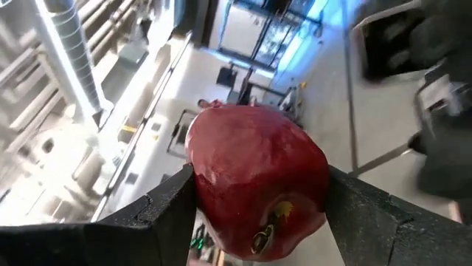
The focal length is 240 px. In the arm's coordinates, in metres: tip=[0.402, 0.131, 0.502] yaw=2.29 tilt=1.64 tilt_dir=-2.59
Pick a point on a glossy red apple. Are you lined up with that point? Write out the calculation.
Glossy red apple: pixel (258, 188)
Where the gripper would land, going straight down: (260, 177)
Gap right in the image ≈ 0.004 m
Gap up in the image ≈ -0.026 m
Image right, in the arm's axes = (cos(yaw), sin(yaw)) = (cos(2.29), sin(2.29)) = (-0.659, 0.752)
Image up, in the arm's axes = (-sin(yaw), cos(yaw)) = (-0.752, -0.659)
Move = gap right · image right + gap up · image up = 0.004 · (-0.659, 0.752) + (-0.026) · (-0.752, -0.659) = (0.017, 0.020) m
New position = tip + move = (0.402, 0.131) + (0.017, 0.020) = (0.419, 0.151) m
Distance to move = √(0.017² + 0.020²) = 0.026 m
Lined up (within 0.02 m)? 0.026 ≥ 0.02, so no
